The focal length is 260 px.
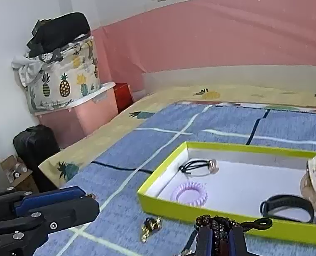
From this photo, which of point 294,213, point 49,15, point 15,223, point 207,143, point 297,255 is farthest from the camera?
point 49,15

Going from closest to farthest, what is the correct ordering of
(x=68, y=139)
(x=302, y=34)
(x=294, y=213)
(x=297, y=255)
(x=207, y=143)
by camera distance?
(x=297, y=255) → (x=294, y=213) → (x=207, y=143) → (x=302, y=34) → (x=68, y=139)

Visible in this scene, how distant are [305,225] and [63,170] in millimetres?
1127

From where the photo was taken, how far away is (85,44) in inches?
58.76

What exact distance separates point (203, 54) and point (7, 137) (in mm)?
1449

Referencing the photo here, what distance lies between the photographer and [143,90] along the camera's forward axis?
202.1 cm

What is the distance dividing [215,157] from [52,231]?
0.318 m

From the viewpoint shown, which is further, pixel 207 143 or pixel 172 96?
pixel 172 96

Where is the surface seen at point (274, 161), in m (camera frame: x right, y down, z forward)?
(0.178, 0.050, 0.361)

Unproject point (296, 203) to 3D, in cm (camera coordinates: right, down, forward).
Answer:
(16.6, 8.9, 26.5)

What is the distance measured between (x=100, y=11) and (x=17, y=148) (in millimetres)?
1230

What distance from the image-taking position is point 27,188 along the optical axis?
147.9cm

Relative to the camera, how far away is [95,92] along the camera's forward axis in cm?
155.9

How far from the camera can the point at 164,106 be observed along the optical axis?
156.9 centimetres

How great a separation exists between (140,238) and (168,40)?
159.8 cm

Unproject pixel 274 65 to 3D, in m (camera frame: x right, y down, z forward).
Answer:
(0.652, -0.386, 1.352)

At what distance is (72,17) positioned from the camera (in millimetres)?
1445

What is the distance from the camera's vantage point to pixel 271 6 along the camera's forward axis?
1216mm

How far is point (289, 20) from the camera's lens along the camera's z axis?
118.7cm

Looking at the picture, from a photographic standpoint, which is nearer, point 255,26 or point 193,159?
point 193,159

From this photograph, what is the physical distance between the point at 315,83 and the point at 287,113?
37.52 inches

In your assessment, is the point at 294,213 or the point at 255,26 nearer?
the point at 294,213

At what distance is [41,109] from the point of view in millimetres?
1547
